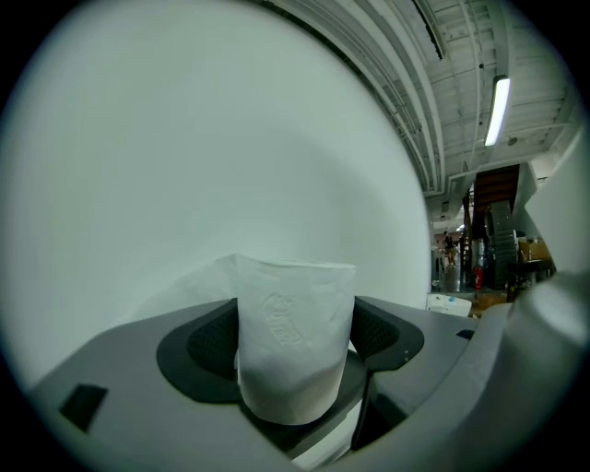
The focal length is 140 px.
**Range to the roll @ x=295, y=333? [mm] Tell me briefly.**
That's 66 mm.

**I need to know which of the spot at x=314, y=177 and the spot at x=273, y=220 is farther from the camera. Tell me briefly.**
the spot at x=314, y=177

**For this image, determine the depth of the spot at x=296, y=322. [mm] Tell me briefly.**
About 67 mm.

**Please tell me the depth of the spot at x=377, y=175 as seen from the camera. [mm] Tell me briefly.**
Its depth is about 342 mm.

